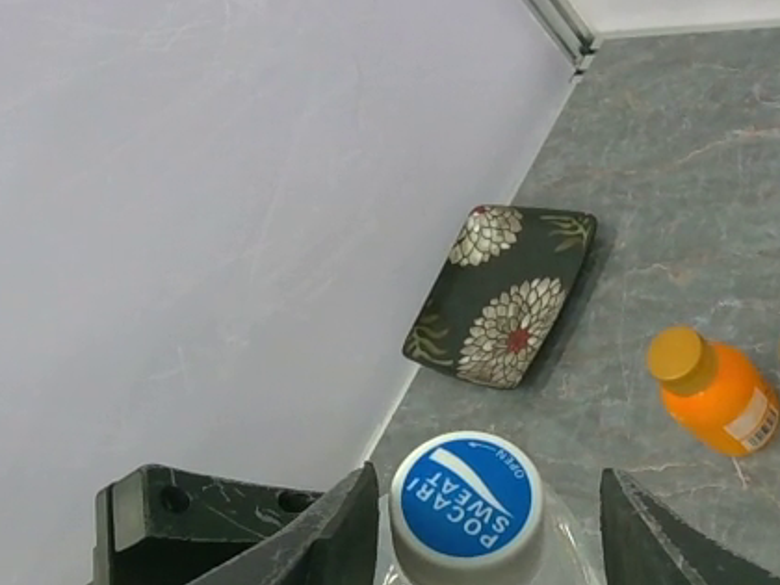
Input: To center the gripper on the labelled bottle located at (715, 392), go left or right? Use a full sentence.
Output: For alignment with the labelled bottle located at (715, 392), the direction of travel is right.
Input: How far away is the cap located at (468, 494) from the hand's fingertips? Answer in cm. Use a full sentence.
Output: From the fingertips, the distance to the cap located at (468, 494) comes to 1.4 cm.
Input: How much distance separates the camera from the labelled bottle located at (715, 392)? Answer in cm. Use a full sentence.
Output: Seen from the camera, the labelled bottle located at (715, 392) lies at a depth of 46.6 cm.
